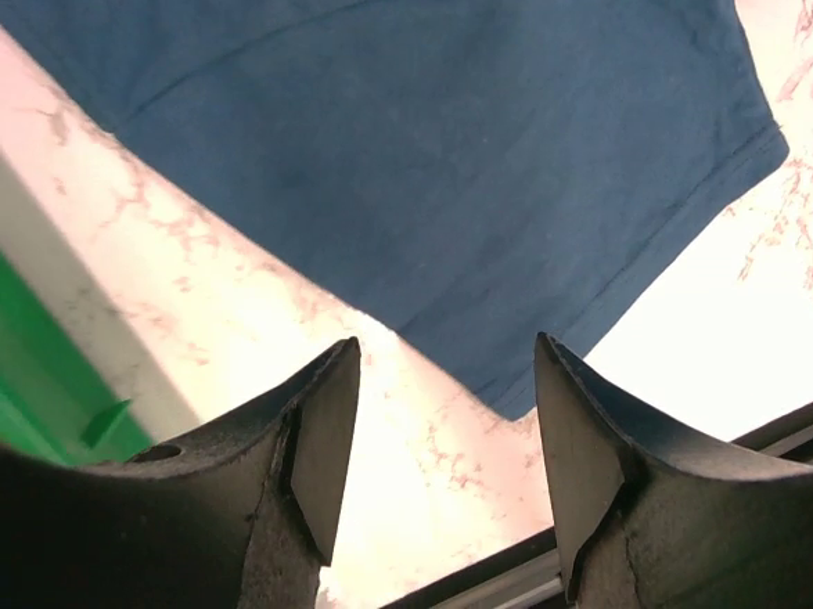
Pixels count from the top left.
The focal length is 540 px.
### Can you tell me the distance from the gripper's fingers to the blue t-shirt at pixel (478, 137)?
I estimate 10.2 cm.

